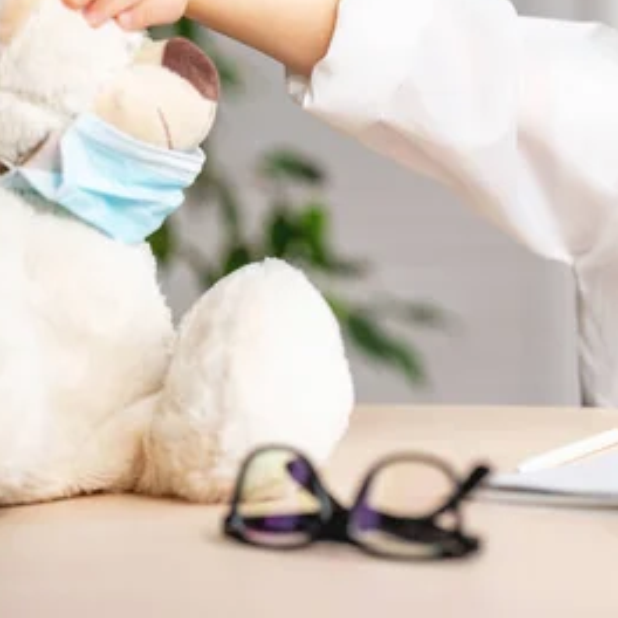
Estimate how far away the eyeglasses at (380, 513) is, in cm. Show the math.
Edges: (222, 521), (480, 541)
Real size ≈ 13.8 cm
Size in pixels = √((480 − 222)² + (541 − 521)²) = 259 px
Focal length ≈ 3250 px
Distance = focal length × real size ÷ size in pixels = 3250 × 13.8 ÷ 259 = 173.2 cm
